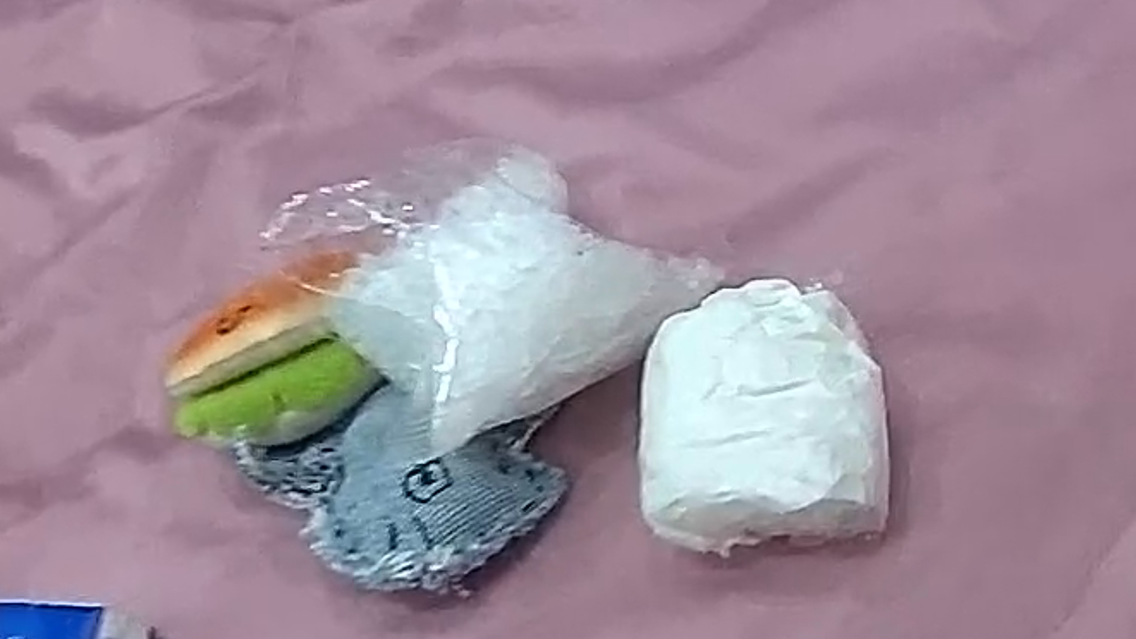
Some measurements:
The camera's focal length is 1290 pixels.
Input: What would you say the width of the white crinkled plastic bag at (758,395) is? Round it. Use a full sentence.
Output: From the image, the width of the white crinkled plastic bag at (758,395) is estimated at 4 cm.
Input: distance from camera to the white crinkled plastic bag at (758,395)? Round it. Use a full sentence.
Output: The white crinkled plastic bag at (758,395) lies at roughly 22 cm from the camera.
